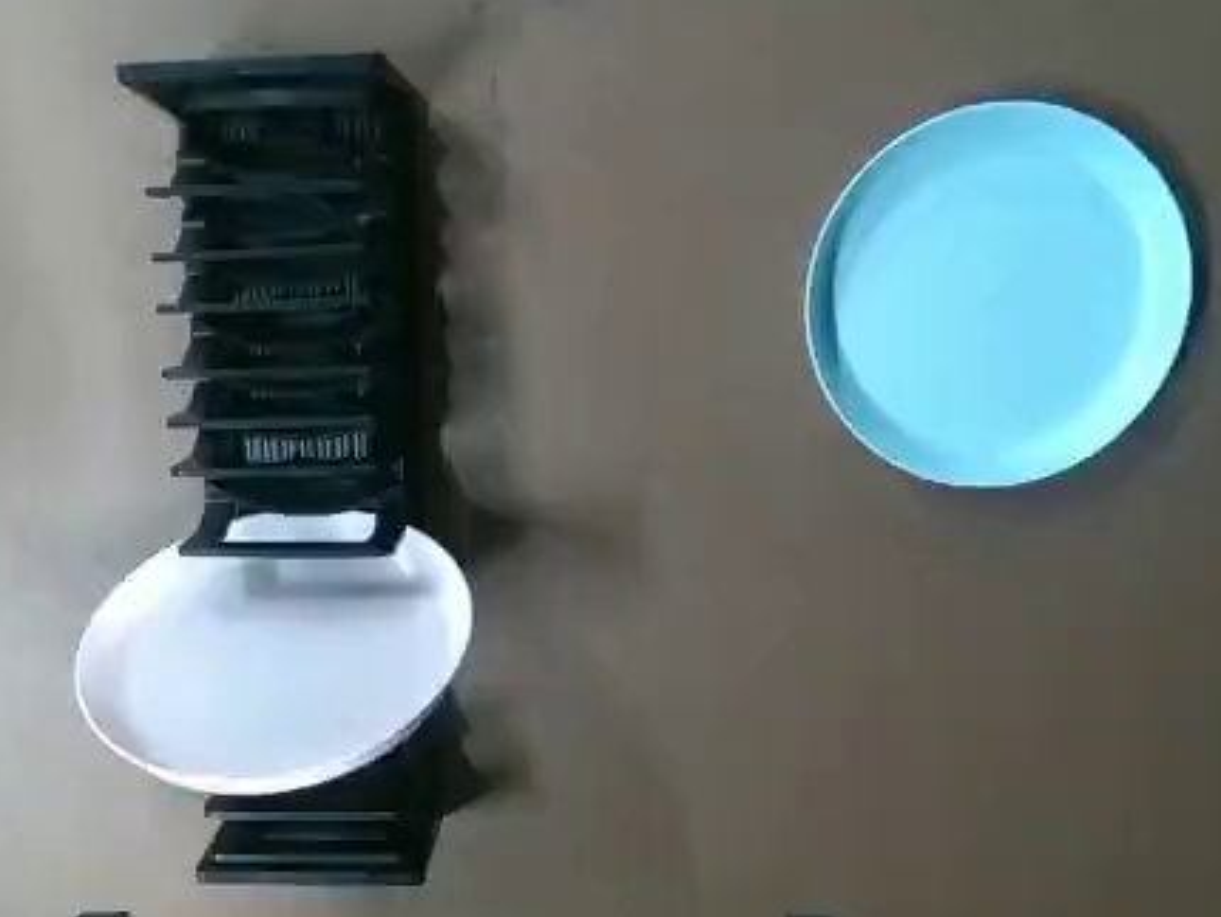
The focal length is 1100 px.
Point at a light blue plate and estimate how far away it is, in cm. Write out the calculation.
Pixel: (998, 279)
Opposite edges: (856, 436), (1139, 153)
Apparent size = √((1139 − 856)² + (436 − 153)²) = 400 px
Real size ≈ 18.5 cm
Distance from the camera = focal length × real size ÷ apparent size = 1100 × 18.5 ÷ 400 = 50.9 cm
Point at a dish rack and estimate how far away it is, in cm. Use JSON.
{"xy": [310, 367], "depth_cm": 54.1}
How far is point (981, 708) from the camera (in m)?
0.599
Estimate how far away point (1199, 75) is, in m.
0.523
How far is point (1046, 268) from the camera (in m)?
0.543
